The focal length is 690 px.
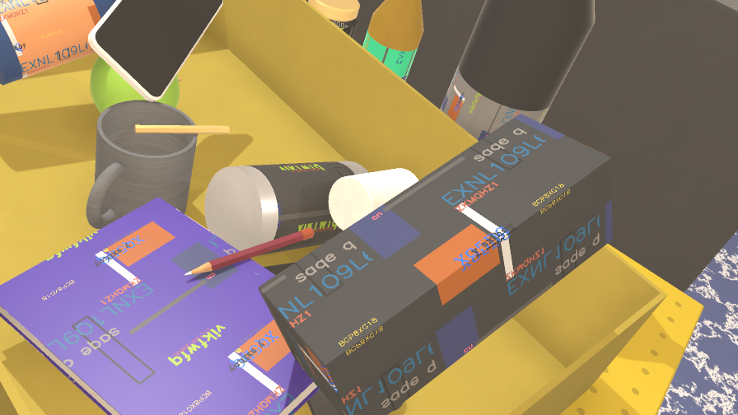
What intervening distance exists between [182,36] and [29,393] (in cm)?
31.3

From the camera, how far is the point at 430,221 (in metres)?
0.380

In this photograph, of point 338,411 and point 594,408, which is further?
point 594,408

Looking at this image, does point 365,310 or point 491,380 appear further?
point 491,380

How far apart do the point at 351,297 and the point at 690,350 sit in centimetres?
160.1

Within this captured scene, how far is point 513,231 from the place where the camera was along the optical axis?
1.187 feet

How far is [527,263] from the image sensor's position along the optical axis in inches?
15.07

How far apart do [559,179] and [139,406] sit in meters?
0.263

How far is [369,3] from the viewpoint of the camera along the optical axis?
111.6cm

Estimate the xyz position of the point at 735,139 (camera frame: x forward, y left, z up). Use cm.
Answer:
(88.0, -46.9, 8.7)

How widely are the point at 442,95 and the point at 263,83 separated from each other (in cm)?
40.6

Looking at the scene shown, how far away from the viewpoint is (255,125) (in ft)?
2.342

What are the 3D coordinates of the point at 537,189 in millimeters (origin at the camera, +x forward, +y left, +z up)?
(378, -92, 10)

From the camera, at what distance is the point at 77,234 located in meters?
0.539

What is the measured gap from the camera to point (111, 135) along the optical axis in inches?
21.95

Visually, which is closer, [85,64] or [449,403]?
[449,403]

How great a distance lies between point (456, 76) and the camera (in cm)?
60.0
